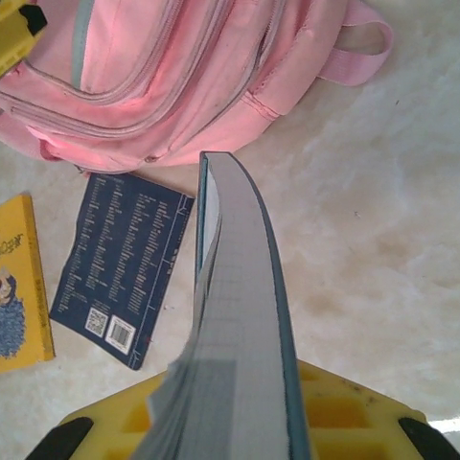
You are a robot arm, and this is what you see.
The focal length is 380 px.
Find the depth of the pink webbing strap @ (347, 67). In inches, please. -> Close to 11.9 in.
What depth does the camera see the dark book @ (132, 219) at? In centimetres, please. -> Close to 39.0 cm.
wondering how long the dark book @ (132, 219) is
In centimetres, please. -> Around 18.2 cm, longest side.
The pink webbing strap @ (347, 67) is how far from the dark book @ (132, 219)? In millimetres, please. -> My estimate is 248 mm.
